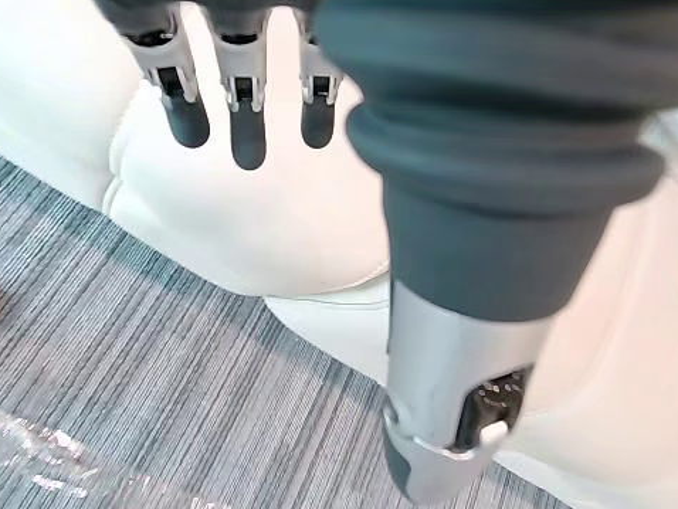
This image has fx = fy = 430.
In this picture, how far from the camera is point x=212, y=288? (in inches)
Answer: 24.3
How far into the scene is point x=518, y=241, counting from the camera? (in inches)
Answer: 2.5
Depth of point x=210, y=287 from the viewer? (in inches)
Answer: 24.3
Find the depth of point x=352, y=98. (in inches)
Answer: 9.0
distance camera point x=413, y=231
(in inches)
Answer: 2.7
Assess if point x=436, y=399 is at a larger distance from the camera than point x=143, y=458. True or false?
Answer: false
